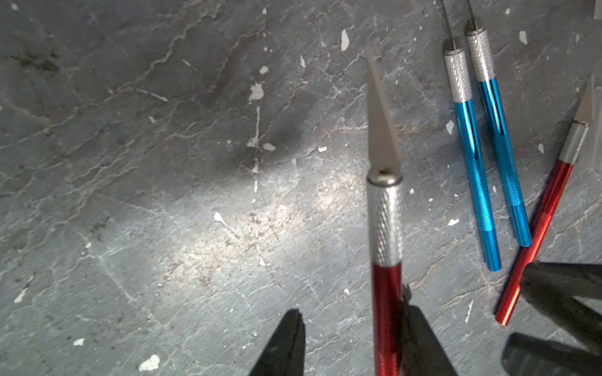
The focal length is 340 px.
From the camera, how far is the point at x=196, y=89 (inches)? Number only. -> 4.7
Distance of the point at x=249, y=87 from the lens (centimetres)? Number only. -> 12.1
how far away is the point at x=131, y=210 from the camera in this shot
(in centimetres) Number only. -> 13.1
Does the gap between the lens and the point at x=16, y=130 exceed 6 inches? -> No
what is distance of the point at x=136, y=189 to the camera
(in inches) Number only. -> 5.1
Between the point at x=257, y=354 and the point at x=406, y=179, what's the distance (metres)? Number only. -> 0.099
